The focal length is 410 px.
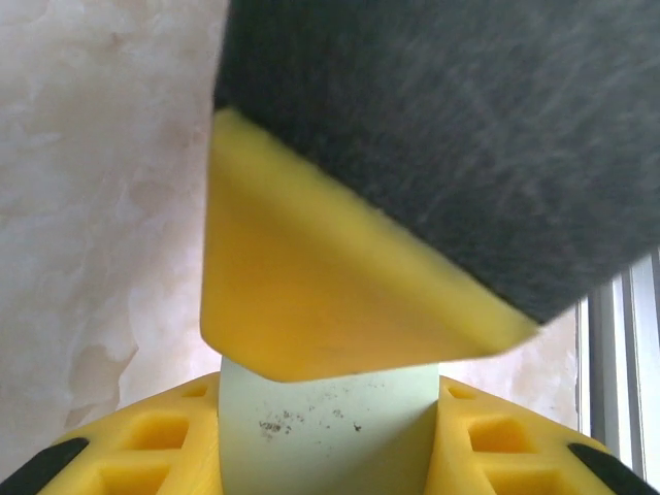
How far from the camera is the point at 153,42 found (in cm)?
27.5

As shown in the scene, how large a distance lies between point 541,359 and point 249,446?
24.9 cm

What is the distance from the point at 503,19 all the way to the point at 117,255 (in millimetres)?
230

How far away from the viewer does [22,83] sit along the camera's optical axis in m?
0.24

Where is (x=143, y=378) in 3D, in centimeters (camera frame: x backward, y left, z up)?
(-20.3, 9.0, -6.5)

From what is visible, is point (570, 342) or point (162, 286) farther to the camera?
point (570, 342)

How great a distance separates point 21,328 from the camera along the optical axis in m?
0.20

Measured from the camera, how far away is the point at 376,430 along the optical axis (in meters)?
0.07

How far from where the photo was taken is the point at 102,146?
0.790 feet

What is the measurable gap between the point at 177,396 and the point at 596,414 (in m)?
0.28

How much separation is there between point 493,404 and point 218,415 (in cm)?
5.0

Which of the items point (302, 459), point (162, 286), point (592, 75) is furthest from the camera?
point (162, 286)

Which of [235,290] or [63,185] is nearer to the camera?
[235,290]

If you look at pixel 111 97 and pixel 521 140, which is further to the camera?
pixel 111 97

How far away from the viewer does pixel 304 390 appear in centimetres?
7.0

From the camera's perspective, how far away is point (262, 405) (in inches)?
2.75

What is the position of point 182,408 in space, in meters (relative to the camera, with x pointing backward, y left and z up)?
(-0.072, 0.025, -0.028)

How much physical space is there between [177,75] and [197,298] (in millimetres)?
154

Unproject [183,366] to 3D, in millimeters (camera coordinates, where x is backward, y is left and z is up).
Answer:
(-210, 73, -60)

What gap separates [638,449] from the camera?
0.25 m

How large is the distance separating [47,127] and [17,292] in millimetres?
100

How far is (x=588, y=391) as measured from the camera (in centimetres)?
26.1

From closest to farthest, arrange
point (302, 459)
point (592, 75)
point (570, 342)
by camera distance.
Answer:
point (592, 75), point (302, 459), point (570, 342)
